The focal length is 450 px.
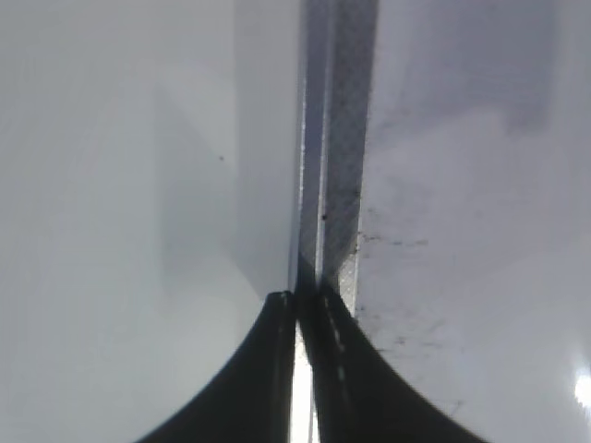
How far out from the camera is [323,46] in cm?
10.5

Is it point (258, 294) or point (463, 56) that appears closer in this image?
point (463, 56)

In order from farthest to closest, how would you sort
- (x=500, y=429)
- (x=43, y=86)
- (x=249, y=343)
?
(x=500, y=429)
(x=43, y=86)
(x=249, y=343)

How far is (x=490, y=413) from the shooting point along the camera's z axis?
0.436ft

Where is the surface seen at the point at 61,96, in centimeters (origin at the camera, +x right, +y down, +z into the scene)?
(-5.7, -2.7, 11.1)

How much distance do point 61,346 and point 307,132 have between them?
0.307ft

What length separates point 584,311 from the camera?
4.89 inches

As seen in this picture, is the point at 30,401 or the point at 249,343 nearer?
the point at 249,343

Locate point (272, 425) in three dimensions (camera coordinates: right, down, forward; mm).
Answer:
(-3, 32, 66)

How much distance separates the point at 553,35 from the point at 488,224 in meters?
0.046

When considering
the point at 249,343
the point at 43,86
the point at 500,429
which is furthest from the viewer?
the point at 500,429

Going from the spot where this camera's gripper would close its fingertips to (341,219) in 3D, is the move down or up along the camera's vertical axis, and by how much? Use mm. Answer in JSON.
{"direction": "up", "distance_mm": 32}

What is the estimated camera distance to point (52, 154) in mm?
115

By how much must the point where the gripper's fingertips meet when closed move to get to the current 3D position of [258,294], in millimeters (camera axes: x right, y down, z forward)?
(-13, -11, 6)

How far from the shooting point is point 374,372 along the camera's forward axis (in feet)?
0.263

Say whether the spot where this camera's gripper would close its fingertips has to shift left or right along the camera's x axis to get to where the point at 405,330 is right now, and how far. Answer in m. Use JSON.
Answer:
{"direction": "right", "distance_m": 0.027}

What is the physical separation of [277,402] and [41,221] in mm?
84

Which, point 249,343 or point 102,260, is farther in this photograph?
point 102,260

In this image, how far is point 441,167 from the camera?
0.112m

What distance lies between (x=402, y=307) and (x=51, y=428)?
0.370 ft

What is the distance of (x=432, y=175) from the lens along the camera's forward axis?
0.113 metres

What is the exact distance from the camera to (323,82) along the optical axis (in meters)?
0.107

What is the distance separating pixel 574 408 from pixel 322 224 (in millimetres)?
94

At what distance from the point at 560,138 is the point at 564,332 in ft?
0.178

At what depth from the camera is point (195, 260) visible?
0.403 ft

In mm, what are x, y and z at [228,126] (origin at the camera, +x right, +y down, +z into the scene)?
(-17, -20, 112)

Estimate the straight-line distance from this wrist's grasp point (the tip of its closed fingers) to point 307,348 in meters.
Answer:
0.005
